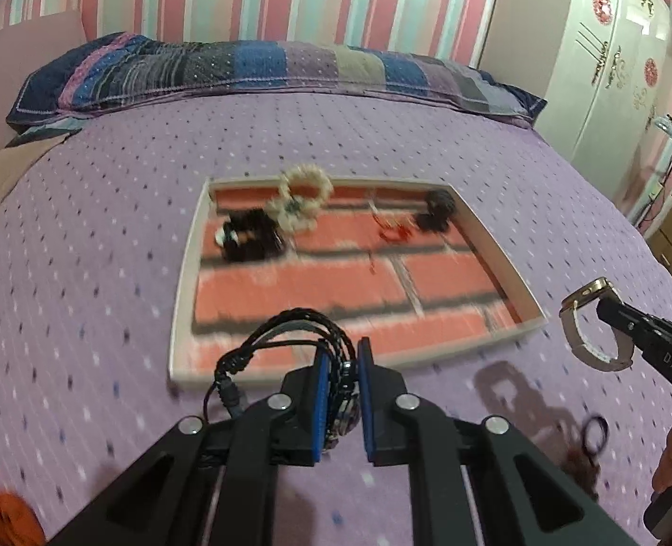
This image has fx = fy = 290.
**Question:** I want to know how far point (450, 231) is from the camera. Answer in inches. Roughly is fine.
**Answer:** around 14 inches

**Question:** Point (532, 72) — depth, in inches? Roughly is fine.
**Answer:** around 36 inches

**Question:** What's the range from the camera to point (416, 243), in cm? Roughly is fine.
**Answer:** around 34 centimetres

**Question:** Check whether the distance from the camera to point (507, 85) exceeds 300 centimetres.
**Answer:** no

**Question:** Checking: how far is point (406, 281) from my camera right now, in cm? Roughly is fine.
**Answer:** around 29 centimetres

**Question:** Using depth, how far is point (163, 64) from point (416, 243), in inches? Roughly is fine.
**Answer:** around 38 inches

